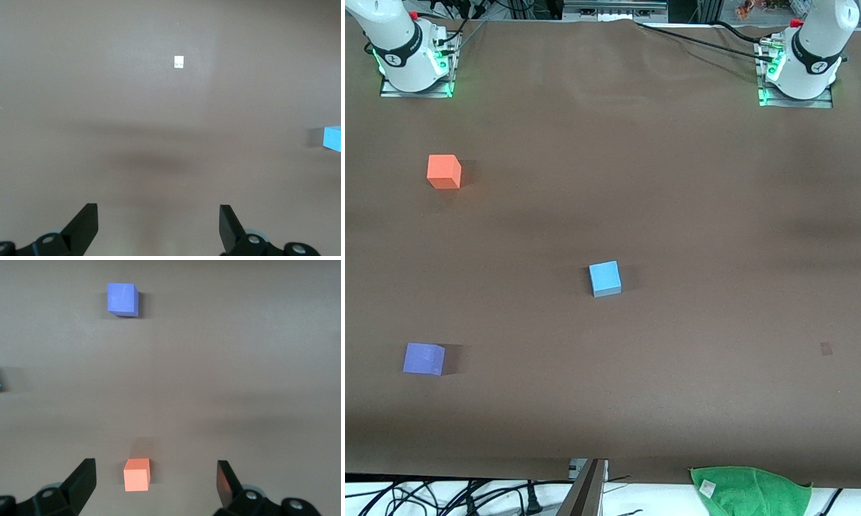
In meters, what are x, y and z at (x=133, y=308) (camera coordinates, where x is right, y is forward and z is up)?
(-0.086, 0.463, 0.180)

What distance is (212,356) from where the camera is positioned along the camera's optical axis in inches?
21.22

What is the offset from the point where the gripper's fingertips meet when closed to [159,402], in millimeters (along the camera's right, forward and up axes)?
(-23, 398, 22)

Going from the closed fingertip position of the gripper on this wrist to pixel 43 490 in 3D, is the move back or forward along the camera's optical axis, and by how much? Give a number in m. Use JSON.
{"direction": "back", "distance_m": 0.053}

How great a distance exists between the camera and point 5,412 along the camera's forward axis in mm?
563

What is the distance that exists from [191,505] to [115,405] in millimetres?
382

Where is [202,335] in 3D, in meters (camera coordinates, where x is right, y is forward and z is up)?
(0.079, 0.529, 0.137)

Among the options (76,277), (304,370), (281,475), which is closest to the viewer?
(76,277)

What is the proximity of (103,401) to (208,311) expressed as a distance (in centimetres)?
36.3

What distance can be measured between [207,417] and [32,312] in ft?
1.731

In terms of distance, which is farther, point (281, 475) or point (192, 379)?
point (281, 475)

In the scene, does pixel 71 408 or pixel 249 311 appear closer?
pixel 249 311

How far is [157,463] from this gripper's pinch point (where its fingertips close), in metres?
0.459

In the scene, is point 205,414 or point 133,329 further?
point 205,414

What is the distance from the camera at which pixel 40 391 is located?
0.553 meters

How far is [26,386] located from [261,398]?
2.096ft

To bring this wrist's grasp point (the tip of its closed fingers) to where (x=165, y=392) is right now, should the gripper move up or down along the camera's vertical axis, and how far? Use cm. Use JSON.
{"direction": "up", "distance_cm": 4.8}

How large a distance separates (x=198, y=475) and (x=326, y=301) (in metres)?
0.573

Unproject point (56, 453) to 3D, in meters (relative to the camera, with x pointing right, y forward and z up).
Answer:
(-0.333, 0.588, -0.185)

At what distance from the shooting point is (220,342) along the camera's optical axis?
532 mm

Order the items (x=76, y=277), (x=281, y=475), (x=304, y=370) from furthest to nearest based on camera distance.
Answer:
1. (x=281, y=475)
2. (x=304, y=370)
3. (x=76, y=277)

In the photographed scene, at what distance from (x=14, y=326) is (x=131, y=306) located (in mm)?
318

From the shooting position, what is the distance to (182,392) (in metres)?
0.557

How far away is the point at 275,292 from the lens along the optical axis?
0.511 m

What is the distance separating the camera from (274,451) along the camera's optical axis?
0.590 metres

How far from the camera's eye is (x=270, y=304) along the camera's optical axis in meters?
0.516

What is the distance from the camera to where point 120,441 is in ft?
1.910
